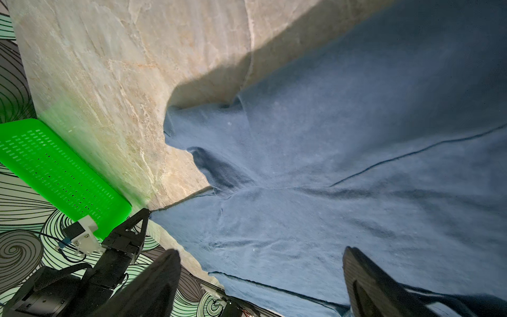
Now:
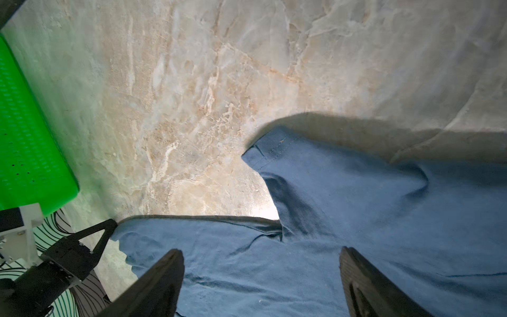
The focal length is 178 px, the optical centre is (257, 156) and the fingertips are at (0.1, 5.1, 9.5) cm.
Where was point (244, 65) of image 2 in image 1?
[126, 70]
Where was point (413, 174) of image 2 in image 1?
[234, 107]
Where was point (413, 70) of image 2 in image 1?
[200, 9]
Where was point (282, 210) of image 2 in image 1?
[206, 174]
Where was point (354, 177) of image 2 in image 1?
[209, 128]
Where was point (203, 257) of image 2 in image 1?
[207, 227]
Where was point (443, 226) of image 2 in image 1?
[290, 142]
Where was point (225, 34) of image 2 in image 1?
[103, 53]
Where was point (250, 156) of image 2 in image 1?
[167, 140]
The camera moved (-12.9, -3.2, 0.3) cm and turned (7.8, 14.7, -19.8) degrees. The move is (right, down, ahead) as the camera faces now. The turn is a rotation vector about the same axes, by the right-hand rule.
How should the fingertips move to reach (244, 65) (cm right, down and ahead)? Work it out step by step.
In image 1: (126, 70)
Lens distortion: small
With the camera's turn undone = (126, 70) rotated by (-7.8, -14.7, 19.8) degrees = (97, 30)
Shift in x = 97 − 244 = -147 px
Pixels from centre = 97 − 257 = -160 px
Depth = (focal length × move right − pixels from centre × move ahead) / shift = (178 × (-12.9) − (-160) × 0.3) / (-147) = (-2296.2 − (-48)) / (-147) = -2248.2 / (-147) = 15.3 cm
Right of the camera ≈ -1.2 cm
Down from the camera ≈ -7.4 cm
From the fingertips = (right, down, depth) − fingertips = (-1.2, -7.4, 15.3) − (0.1, 5.1, 9.5) = (-1.3, -12.5, 5.8) cm
Between the fingers? no
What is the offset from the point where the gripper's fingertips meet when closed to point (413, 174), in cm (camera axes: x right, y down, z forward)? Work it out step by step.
In image 1: (234, 107)
Lens distortion: small
With the camera's turn undone = (234, 107) rotated by (-7.8, -14.7, 19.8) degrees = (202, 117)
Shift in x = 202 − 413 = -211 px
Pixels from centre = 202 − 257 = -55 px
Depth = (focal length × move right − pixels from centre × move ahead) / shift = (178 × (-12.9) − (-55) × 0.3) / (-211) = (-2296.2 − (-16.5)) / (-211) = -2279.7 / (-211) = 10.8 cm
Right of the camera = (x − centre x) × depth / focal length = (413 − 257) × 10.8 / 178 = 9.5 cm
Down from the camera = (y − centre y) × depth / focal length = (174 − 156) × 10.8 / 178 = 1.1 cm
From the fingertips = (right, down, depth) − fingertips = (9.5, 1.1, 10.8) − (0.1, 5.1, 9.5) = (9.4, -4.0, 1.3) cm
Between the fingers? no
